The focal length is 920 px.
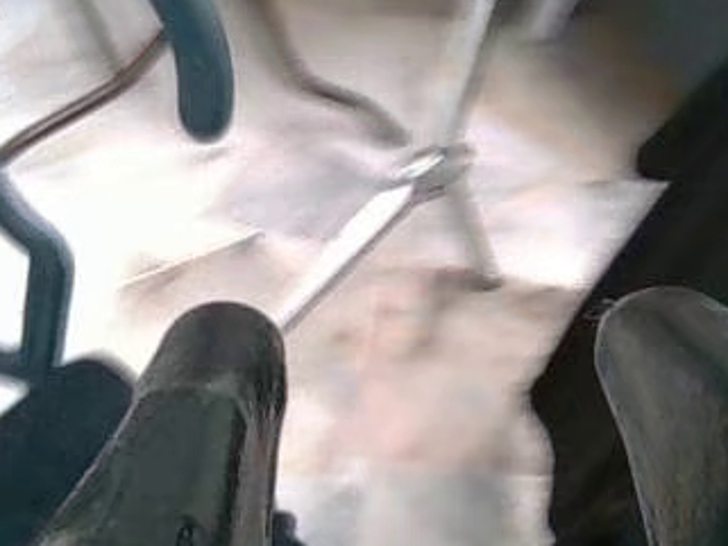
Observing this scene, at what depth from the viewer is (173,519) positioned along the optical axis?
6.2 centimetres

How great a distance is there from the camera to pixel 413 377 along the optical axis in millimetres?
1108

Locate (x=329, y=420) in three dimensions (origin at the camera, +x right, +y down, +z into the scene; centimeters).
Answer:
(-3.8, 16.7, 103.6)

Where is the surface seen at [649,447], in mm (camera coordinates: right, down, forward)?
(28, 17, 89)

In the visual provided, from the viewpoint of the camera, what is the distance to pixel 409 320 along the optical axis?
3.821 feet

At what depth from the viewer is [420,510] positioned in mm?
993

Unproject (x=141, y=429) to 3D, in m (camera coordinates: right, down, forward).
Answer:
(-0.017, 0.012, 0.072)

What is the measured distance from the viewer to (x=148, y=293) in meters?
1.09

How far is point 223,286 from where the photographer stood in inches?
44.32

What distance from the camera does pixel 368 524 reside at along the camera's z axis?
0.97 metres

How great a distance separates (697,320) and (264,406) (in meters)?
0.04

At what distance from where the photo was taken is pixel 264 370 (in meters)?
0.09

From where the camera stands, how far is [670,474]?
8.4 centimetres
